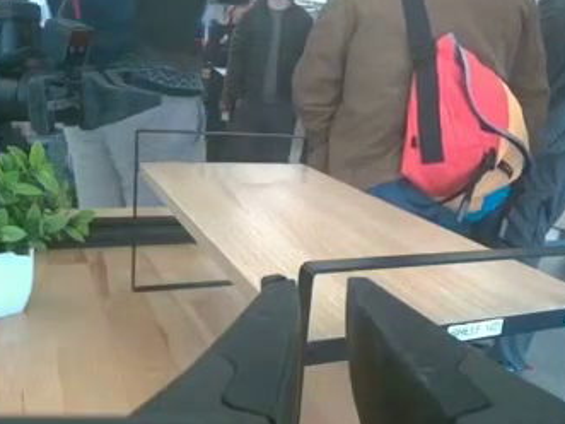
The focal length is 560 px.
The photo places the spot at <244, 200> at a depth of 48 centimetres.
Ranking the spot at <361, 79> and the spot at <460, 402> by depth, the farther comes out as the spot at <361, 79>.
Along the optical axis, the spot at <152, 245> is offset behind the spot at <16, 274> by 25 centimetres.
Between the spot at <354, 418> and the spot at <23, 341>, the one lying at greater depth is the spot at <23, 341>.
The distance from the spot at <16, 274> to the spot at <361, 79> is 67 centimetres.
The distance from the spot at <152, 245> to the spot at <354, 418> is 39 centimetres.
